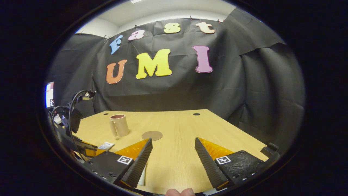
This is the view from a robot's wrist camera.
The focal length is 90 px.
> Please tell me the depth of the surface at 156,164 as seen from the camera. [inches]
6.8 in
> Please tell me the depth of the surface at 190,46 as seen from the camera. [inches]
26.9 in
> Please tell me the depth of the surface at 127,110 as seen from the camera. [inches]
30.9 in
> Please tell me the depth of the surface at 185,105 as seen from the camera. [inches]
29.6 in
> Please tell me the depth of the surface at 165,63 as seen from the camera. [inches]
28.6 in
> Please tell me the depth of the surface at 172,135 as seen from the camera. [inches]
13.4 in
